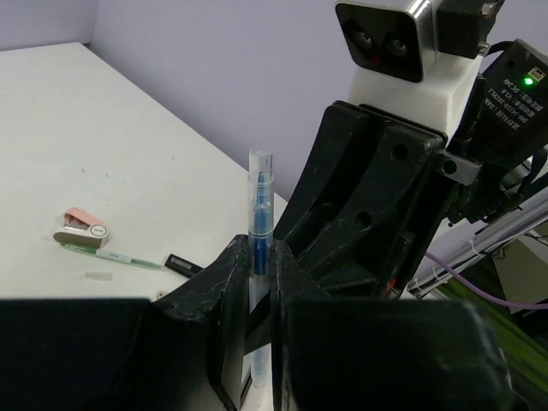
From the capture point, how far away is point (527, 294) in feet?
9.756

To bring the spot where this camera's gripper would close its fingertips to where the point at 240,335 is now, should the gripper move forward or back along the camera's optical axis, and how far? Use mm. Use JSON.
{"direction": "back", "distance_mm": 34}

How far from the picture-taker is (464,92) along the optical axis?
156mm

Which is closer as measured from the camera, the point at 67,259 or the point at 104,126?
the point at 67,259

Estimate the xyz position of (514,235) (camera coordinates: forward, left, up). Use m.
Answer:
(0.682, -0.493, -0.054)

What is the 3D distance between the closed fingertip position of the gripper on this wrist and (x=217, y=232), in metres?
0.481

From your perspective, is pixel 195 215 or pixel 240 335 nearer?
pixel 240 335

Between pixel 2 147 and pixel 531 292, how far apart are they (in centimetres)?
375.0

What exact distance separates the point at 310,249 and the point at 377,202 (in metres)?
0.037

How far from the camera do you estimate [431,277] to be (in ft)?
2.601

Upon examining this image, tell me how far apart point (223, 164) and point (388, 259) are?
2.068 feet

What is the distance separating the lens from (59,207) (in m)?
0.489

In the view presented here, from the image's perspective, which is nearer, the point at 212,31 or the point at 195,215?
the point at 195,215

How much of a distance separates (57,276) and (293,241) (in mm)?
398

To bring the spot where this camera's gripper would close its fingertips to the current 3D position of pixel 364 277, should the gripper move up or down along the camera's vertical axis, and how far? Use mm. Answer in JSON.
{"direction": "down", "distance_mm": 19}

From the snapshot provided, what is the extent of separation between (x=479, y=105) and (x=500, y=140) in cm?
2.4

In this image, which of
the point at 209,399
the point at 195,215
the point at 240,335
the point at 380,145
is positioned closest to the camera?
the point at 209,399

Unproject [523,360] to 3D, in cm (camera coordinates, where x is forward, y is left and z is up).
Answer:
(258.2, -193.7, -117.6)

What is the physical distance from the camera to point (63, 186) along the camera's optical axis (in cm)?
51.5

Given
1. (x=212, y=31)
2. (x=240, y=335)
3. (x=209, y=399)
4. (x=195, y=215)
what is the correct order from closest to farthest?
(x=209, y=399)
(x=240, y=335)
(x=195, y=215)
(x=212, y=31)

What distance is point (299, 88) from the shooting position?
69.9cm

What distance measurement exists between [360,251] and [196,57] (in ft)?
2.301

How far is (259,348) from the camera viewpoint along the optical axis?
0.161 metres

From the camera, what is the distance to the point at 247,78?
0.724m

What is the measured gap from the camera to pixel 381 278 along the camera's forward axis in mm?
174

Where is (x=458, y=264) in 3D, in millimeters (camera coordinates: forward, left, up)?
(748, -414, -125)

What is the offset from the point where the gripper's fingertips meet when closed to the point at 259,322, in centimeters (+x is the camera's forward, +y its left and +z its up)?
(0.2, 0.1, -3.5)
